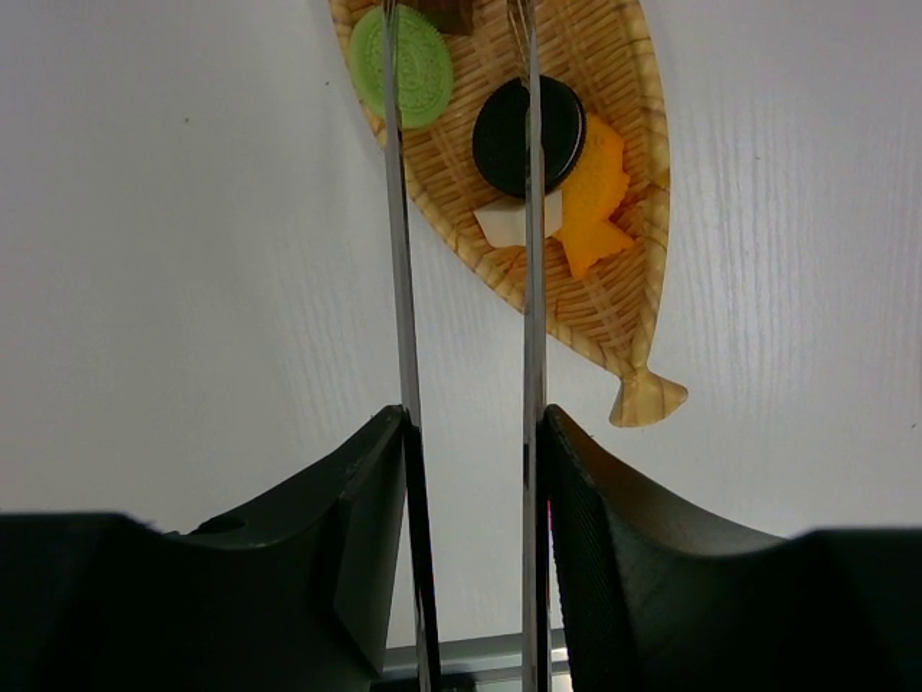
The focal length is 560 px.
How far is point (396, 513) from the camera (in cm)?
12.7
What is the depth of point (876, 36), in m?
0.229
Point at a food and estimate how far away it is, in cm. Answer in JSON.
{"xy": [597, 183], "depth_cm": 22.2}
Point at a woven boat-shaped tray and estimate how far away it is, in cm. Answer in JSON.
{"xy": [597, 49], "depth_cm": 21.4}
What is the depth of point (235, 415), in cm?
29.1
